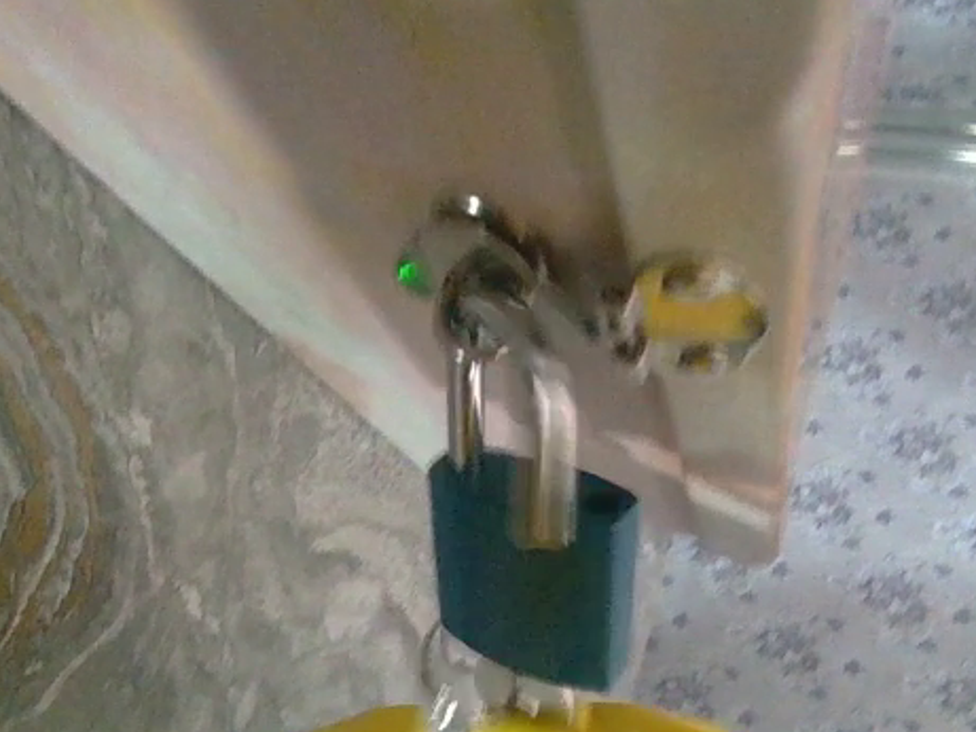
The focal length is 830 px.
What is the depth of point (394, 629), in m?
0.211
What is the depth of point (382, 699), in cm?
21.3
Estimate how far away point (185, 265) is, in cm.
12.1
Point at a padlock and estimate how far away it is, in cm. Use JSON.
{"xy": [536, 534], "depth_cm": 9.1}
